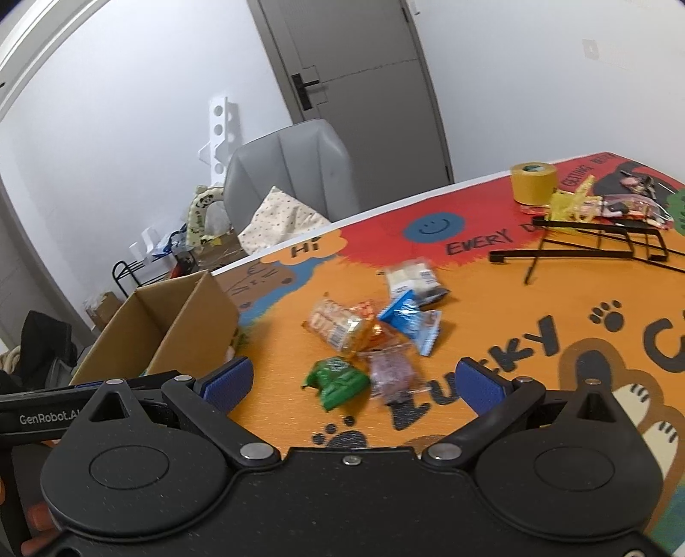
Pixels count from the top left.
- I'm about to grab the green packet seen at (336,379). How wide is it?
- It's about 44 millimetres across.
- distance from the pinkish packet seen at (392,373) to the box seen at (189,326)?
- About 206 millimetres.
